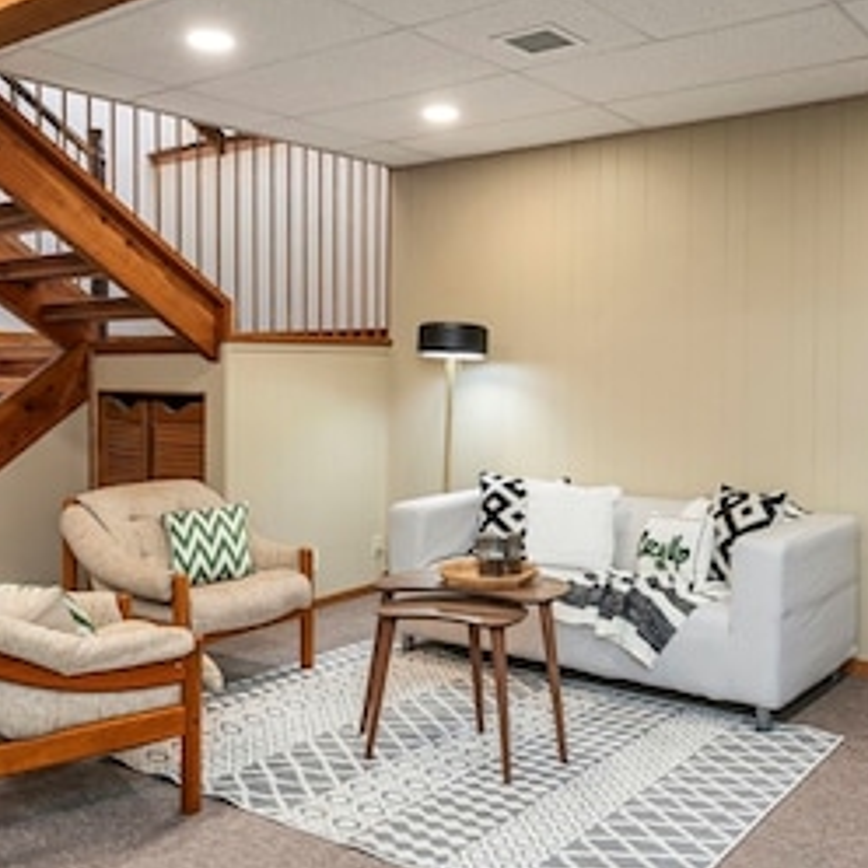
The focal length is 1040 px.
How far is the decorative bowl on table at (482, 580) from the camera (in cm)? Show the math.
Opposite edges: (437, 569), (535, 580)
Real span ≈ 36.7 cm
Span in pixels = √((535 - 437)² + (580 - 569)²) = 99 px
Depth = focal length × real span / span in pixels = 1040 × 36.7 / 99 = 385.5 cm
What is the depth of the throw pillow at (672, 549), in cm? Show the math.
Opposite edges: (635, 549), (705, 549)
Real span ≈ 29.9 cm
Span in pixels = 705 - 635 = 70 px
Depth = focal length × real span / span in pixels = 1040 × 29.9 / 70 = 444.2 cm
